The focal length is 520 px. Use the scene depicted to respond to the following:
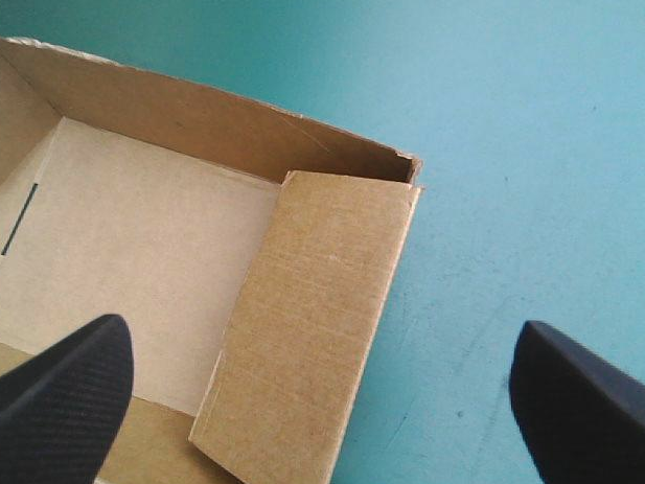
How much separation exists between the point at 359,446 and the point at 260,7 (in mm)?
352

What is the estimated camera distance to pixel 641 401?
3.42 inches

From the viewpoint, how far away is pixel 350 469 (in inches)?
14.08

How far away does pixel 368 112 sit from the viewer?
407 mm

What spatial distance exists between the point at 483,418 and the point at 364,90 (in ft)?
0.846

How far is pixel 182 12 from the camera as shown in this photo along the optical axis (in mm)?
431

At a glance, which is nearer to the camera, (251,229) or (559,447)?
(559,447)

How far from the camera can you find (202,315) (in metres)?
0.382

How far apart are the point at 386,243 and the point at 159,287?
8.20 inches

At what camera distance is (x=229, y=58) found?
421 millimetres

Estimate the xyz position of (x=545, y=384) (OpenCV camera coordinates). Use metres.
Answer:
(0.045, 0.029, 0.108)

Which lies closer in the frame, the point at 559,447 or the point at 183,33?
the point at 559,447

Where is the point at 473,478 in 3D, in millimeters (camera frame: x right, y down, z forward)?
(99, 156, 352)

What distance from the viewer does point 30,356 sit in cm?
37.8

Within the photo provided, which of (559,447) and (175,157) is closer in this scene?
(559,447)

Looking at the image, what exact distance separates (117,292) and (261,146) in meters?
0.159

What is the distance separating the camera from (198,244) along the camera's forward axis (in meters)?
0.391

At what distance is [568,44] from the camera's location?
0.409 meters

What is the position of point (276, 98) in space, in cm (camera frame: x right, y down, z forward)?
(-3.7, -11.6, 41.2)

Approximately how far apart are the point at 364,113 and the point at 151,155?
17.2 cm

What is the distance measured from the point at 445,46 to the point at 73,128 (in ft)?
1.009
